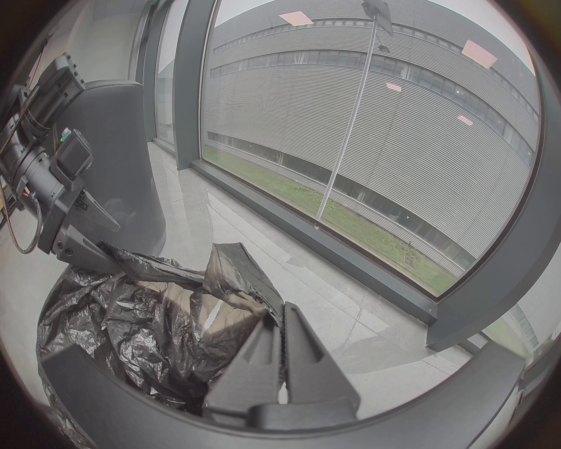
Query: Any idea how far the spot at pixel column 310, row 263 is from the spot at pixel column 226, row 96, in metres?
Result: Looks like 0.814m.
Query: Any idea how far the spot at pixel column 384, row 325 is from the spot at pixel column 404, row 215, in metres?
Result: Looks like 0.301m.
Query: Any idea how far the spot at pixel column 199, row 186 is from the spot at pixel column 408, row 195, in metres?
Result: Looks like 0.843m.
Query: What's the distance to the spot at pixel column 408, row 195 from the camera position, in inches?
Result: 12.4in, roughly.
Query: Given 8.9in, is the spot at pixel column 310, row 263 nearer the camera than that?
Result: no
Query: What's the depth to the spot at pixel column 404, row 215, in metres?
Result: Close to 0.339m.
